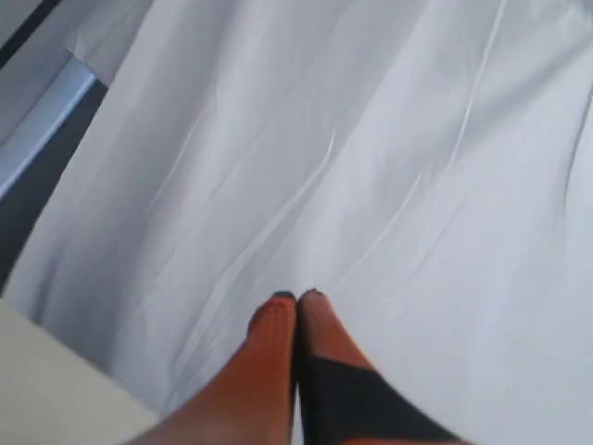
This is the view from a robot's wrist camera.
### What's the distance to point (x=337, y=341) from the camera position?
8.9 cm

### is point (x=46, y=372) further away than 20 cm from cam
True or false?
True

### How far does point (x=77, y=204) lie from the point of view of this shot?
76.4 cm

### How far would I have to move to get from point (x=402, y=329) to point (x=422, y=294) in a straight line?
7.3 cm

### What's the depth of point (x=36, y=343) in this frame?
58.6 cm

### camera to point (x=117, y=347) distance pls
76.7 cm

